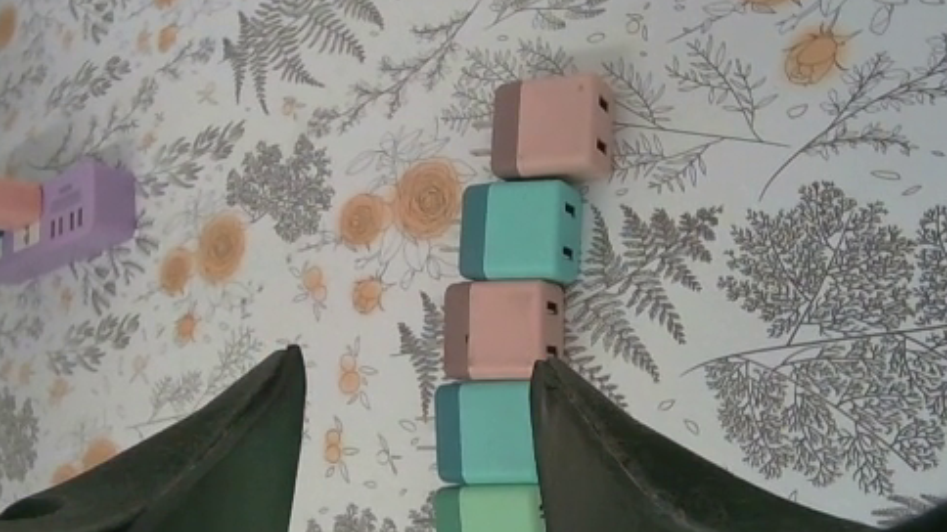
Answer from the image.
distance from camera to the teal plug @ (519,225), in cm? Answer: Looks like 31.3cm.
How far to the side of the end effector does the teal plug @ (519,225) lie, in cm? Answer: 4.0cm right, roughly.
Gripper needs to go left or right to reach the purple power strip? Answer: Going by the photo, left.
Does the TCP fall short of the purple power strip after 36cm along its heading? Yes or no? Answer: no
